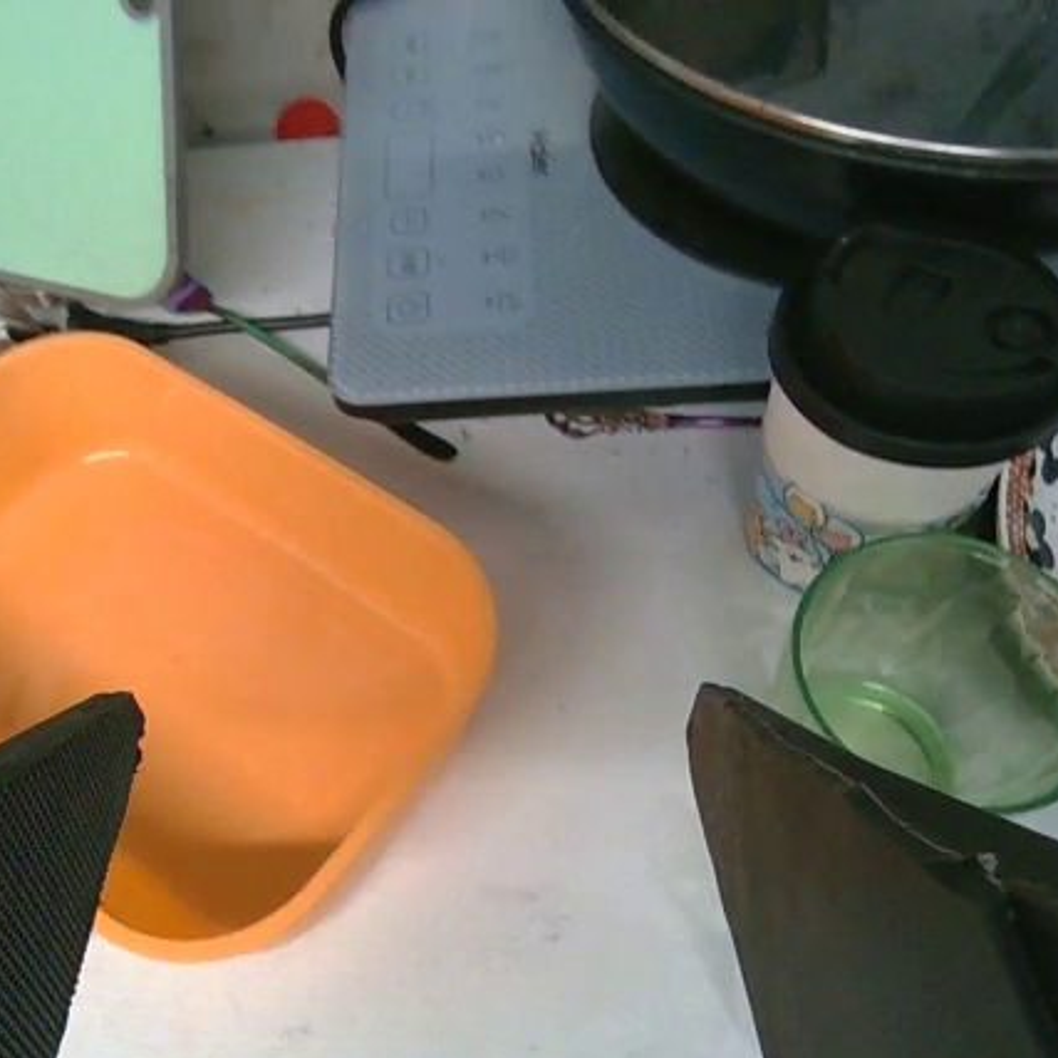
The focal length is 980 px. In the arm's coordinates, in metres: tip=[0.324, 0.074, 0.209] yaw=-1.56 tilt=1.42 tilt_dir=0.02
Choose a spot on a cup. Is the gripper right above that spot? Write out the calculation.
Cup: at (927, 353)
Spot straight below the gripper: (468, 968)
Gap right in the image ≈ 0.141 m
Gap up in the image ≈ 0.137 m
Image right, in the arm's axes = (cos(yaw), sin(yaw)) = (cos(-1.56), sin(-1.56)) = (0.011, -1.000)
Image up, in the arm's axes = (-sin(yaw), cos(yaw)) = (1.000, 0.011)
Move = gap right × image right + gap up × image up = 0.141 × (0.011, -1.000) + 0.137 × (1.000, 0.011) = (0.139, -0.139) m
Goal = tip + move = (0.324, 0.074) + (0.139, -0.139) = (0.463, -0.065) m
Distance to move = √(0.139² + (-0.139)²) = 0.197 m
Lined up (within 0.02 m)? 0.197 ≥ 0.02, so no
